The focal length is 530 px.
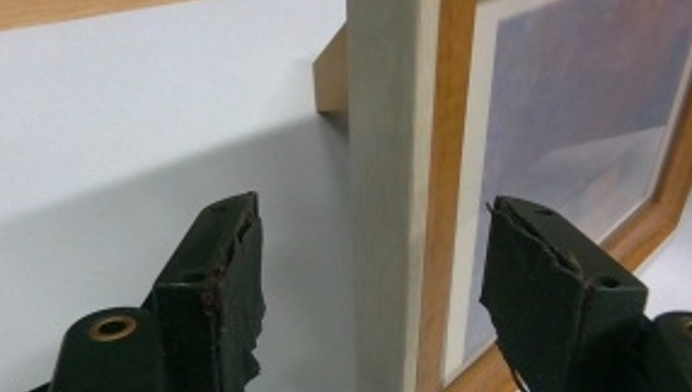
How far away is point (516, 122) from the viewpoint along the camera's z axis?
0.499 feet

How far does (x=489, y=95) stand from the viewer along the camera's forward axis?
14.0cm

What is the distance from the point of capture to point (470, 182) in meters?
0.140

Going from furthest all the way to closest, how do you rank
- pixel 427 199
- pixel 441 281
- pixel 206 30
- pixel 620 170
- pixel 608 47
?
pixel 206 30 → pixel 620 170 → pixel 608 47 → pixel 441 281 → pixel 427 199

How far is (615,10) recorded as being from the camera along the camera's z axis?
7.12 inches

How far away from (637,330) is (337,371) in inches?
6.13

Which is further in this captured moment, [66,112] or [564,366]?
[66,112]

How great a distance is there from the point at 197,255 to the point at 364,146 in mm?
42

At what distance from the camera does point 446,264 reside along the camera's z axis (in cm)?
14.1

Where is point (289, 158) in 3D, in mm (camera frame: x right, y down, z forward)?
(-31, -20, 284)

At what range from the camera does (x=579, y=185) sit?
0.205 meters

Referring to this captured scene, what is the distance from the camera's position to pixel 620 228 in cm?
25.5

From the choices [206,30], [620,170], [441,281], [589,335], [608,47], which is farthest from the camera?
[206,30]

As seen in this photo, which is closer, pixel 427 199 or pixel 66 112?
pixel 427 199

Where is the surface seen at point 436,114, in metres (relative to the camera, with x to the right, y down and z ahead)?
(0.017, -0.015, 0.100)

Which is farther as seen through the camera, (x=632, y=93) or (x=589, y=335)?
(x=632, y=93)

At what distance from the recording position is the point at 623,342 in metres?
0.073

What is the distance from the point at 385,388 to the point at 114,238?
0.457 feet

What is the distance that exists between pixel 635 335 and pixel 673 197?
0.249 metres

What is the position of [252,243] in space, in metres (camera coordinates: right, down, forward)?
(-0.017, 0.009, 0.094)

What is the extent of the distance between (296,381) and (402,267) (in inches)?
4.04

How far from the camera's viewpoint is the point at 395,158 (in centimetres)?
10.1

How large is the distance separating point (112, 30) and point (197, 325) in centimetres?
29.6
